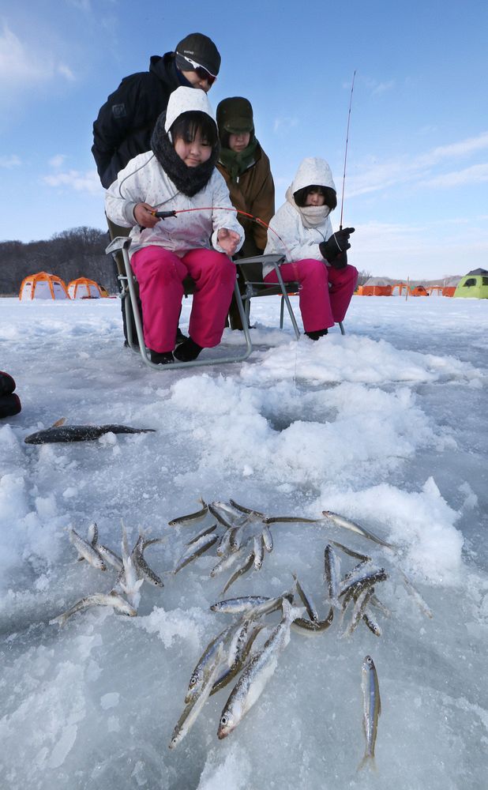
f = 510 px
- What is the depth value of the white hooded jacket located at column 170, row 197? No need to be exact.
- Somewhere near 200 cm.
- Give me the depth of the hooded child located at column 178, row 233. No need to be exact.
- 207 cm from the camera.
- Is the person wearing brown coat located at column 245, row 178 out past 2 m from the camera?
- Yes.
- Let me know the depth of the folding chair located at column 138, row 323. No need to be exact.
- About 202 cm from the camera.
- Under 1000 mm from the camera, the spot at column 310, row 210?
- No.
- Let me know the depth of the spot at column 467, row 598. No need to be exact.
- Roughly 88 cm from the viewpoint.
